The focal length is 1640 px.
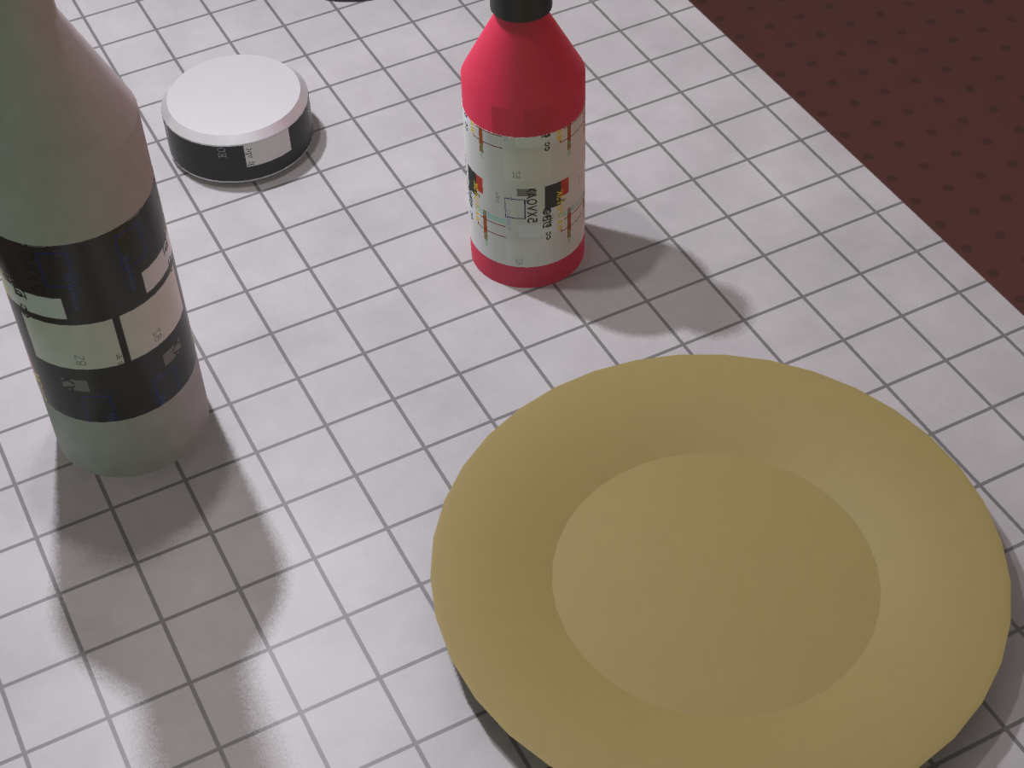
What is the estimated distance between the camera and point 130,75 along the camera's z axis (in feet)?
3.35

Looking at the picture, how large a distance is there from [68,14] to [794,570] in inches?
24.48

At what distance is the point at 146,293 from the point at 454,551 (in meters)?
0.18

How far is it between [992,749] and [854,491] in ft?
0.46

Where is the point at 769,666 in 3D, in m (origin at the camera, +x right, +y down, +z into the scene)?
(0.111, 0.121, 0.708)

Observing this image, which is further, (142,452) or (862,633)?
(142,452)

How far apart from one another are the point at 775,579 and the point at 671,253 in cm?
22.6

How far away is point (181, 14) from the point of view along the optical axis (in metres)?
1.07

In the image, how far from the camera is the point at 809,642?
715 mm

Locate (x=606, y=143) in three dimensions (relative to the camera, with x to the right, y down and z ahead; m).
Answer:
(0.055, -0.141, 0.963)

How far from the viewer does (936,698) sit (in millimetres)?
683

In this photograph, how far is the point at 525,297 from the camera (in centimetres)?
87.5

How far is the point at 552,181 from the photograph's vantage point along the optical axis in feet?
2.73

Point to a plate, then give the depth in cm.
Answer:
(719, 573), 74.2 cm

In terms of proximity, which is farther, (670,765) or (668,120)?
(668,120)

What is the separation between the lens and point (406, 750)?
68.9 centimetres

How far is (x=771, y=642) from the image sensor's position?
0.72 m

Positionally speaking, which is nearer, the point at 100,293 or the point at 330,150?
the point at 100,293
